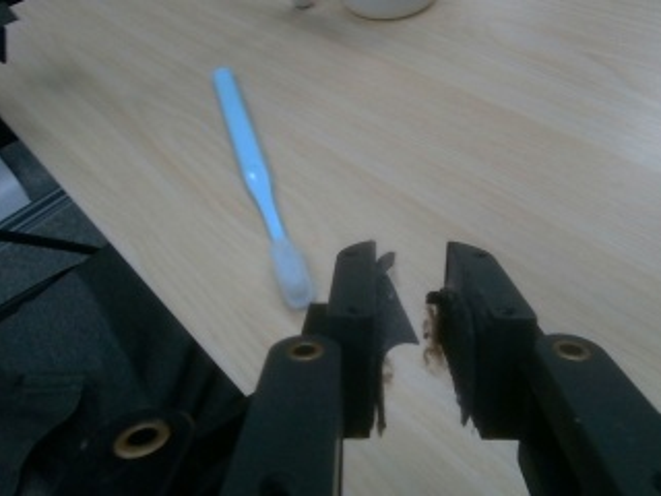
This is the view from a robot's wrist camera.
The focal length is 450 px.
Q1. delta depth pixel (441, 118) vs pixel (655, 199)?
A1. roughly 2.1 inches

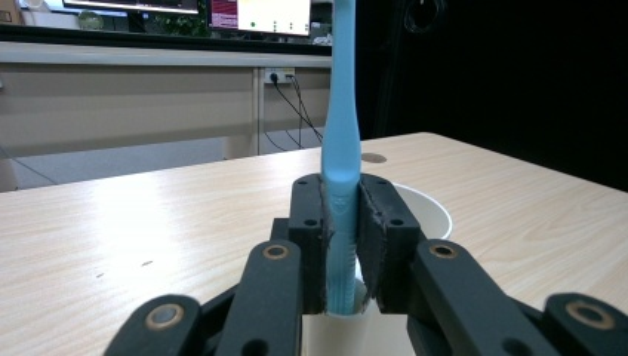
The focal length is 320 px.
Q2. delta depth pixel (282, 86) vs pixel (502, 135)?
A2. roughly 18.1 inches

